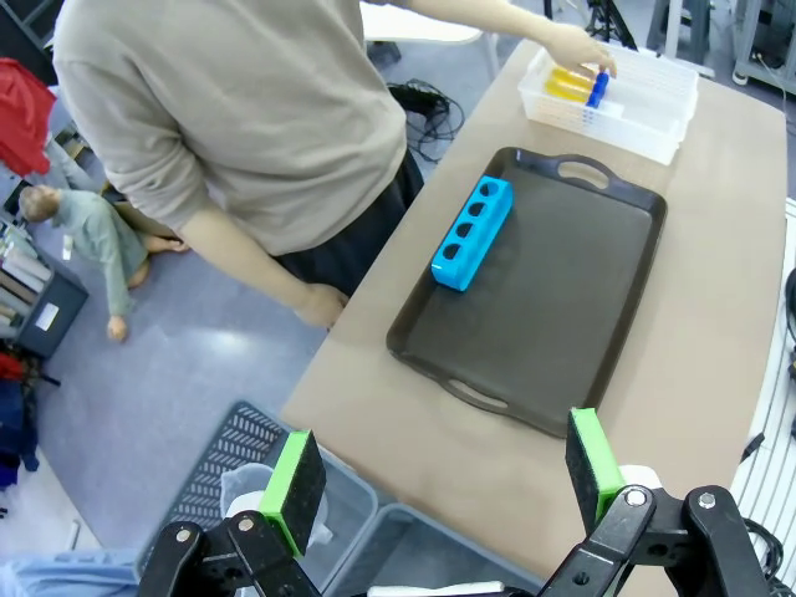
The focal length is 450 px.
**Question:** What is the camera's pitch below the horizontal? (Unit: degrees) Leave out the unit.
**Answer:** 60

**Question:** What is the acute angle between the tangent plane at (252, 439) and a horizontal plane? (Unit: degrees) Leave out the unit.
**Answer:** 88

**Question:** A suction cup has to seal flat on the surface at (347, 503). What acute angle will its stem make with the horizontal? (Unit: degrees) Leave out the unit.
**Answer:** 89

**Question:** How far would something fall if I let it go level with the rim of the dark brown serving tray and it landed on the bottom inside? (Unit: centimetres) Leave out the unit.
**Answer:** 2.4

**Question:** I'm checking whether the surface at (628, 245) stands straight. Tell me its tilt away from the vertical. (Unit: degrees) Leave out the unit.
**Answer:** 89

